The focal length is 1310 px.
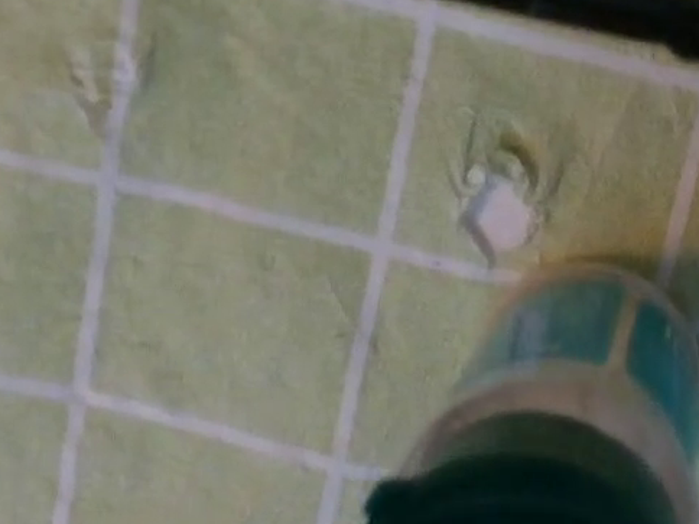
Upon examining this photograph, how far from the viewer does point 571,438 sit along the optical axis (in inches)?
5.38

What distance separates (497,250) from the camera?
225 millimetres

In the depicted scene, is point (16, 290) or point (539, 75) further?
point (16, 290)

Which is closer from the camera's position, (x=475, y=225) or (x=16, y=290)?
(x=475, y=225)

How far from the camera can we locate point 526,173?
8.74 inches

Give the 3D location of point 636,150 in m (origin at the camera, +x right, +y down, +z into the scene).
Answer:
(0.048, -0.019, 0.217)

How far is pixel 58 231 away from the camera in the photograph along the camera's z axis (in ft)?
0.798

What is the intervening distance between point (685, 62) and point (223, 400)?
0.101 metres

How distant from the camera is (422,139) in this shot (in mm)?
225

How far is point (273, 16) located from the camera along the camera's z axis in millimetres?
228

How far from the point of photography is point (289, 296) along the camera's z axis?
9.27 inches

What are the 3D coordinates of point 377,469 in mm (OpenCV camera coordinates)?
(5, 37, 237)

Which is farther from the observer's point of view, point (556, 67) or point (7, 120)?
point (7, 120)

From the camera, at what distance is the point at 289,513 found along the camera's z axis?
0.795ft

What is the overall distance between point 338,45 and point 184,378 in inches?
2.60

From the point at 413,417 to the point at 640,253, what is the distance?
0.050 meters

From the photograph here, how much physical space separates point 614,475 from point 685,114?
0.099 m

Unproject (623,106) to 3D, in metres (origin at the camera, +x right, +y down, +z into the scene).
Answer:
(0.045, -0.026, 0.216)

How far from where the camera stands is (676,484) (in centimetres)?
14.7

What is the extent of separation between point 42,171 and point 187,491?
6.2cm
